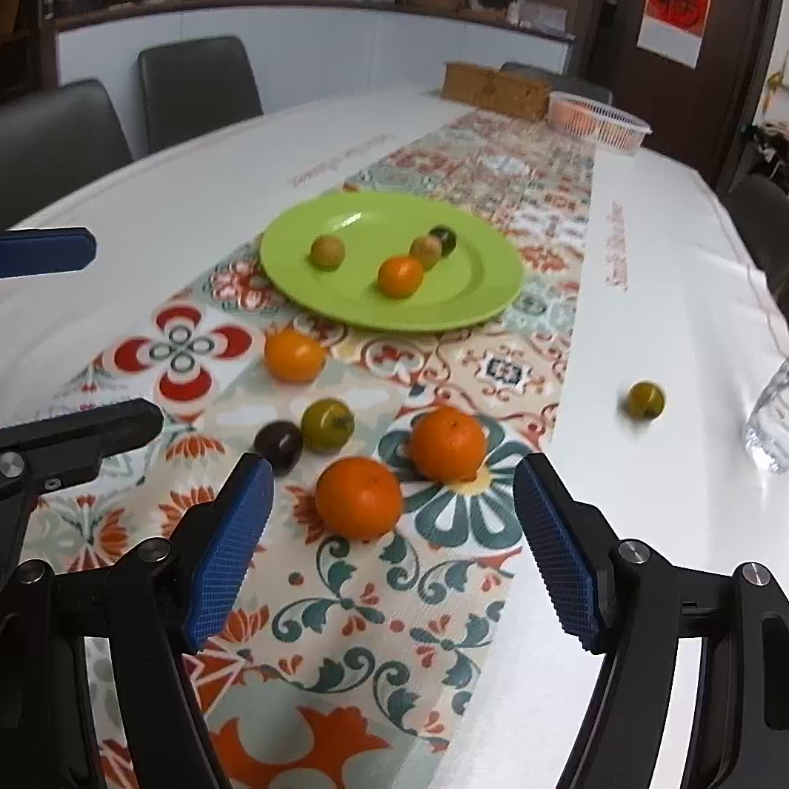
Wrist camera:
**Question:** Which way must the small orange fruit at pixel x=294, y=355 move to reach the green plate at pixel x=475, y=282, left or right?
**Answer:** right

**Question:** For the small orange fruit at pixel x=294, y=355 to end up at the white basket at pixel x=590, y=121, does it shift right or left?
**Answer:** right

**Question:** Is the width of the small orange fruit at pixel x=294, y=355 under 1.7 cm? True or false?
**Answer:** False

**Question:** Going by the picture alone, is the green plate at pixel x=475, y=282 up or down from the white basket at pixel x=590, y=121? One word.
**Answer:** down

**Question:** Looking at the white basket at pixel x=590, y=121, would the small orange fruit at pixel x=294, y=355 have to come closer to the camera or go farther from it to end up there?
**Answer:** farther

**Question:** Judging by depth from the camera, is the green plate at pixel x=475, y=282 closer or farther than the white basket at pixel x=590, y=121?
**Answer:** closer

